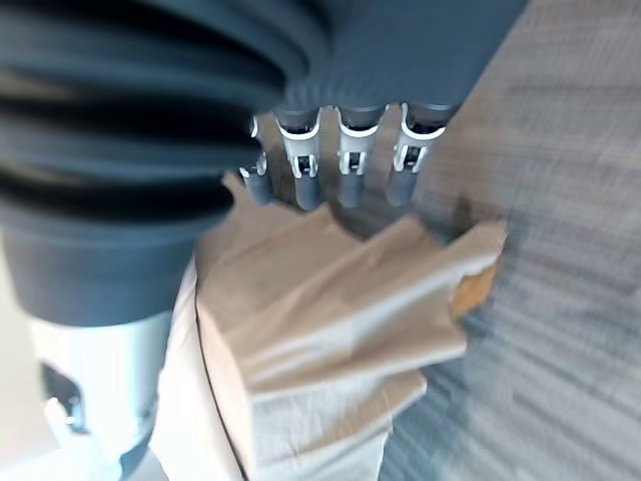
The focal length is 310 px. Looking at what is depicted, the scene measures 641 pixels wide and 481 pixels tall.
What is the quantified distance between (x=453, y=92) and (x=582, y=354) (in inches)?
22.28

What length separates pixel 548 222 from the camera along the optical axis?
456 mm

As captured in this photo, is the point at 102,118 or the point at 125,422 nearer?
the point at 102,118

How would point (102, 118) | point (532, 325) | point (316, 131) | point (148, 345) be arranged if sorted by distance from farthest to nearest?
1. point (532, 325)
2. point (316, 131)
3. point (148, 345)
4. point (102, 118)

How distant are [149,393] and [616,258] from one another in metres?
0.547

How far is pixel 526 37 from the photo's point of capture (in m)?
0.416

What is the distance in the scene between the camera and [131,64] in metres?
0.050

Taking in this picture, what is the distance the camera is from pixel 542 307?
494mm

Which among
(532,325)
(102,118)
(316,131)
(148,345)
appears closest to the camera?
(102,118)

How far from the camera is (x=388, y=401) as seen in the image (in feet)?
1.635

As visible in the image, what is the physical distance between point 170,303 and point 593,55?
1.745 feet

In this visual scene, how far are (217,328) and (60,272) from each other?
1.155 feet

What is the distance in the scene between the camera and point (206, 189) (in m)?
0.078

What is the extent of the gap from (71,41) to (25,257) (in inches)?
2.10

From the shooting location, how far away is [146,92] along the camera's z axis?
0.055 metres

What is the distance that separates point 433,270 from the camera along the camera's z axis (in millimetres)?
425

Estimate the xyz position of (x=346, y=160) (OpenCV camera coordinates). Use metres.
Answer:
(0.019, -0.045, 0.149)

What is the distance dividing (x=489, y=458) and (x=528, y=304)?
0.380 m

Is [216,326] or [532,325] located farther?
[532,325]

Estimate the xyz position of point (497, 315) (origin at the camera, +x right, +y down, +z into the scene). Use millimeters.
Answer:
(335, 104, 555)

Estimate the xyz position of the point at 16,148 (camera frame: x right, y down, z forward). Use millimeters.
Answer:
(-51, -19, 55)

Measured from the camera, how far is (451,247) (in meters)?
0.449

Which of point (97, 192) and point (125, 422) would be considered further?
point (125, 422)
